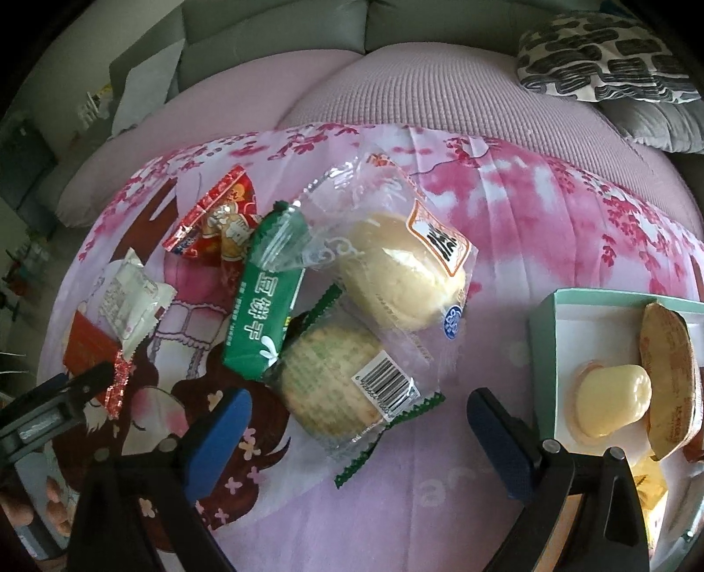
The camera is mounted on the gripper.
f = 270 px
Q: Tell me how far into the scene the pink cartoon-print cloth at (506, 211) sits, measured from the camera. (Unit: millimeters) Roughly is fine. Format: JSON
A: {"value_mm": 154}
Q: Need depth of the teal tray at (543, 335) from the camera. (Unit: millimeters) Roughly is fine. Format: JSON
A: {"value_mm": 105}
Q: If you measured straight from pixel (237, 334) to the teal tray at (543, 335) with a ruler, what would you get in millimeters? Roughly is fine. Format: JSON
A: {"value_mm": 139}
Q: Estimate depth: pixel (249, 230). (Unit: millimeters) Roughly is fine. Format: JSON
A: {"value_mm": 136}
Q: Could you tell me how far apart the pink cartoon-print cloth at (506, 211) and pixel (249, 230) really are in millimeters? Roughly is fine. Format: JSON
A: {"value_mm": 163}
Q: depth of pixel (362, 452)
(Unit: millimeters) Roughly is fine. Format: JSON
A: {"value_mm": 108}
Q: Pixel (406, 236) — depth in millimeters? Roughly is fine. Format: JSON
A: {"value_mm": 91}
